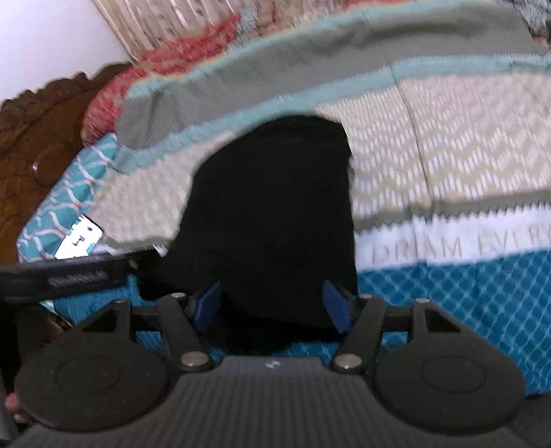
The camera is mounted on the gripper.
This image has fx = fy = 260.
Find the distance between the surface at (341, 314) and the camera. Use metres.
0.096 metres.
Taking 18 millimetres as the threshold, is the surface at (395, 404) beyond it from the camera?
Yes
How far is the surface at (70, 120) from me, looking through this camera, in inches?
It's about 32.9 inches away.
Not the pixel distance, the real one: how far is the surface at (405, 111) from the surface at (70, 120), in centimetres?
126.6 centimetres or so.
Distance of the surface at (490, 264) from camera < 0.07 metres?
No
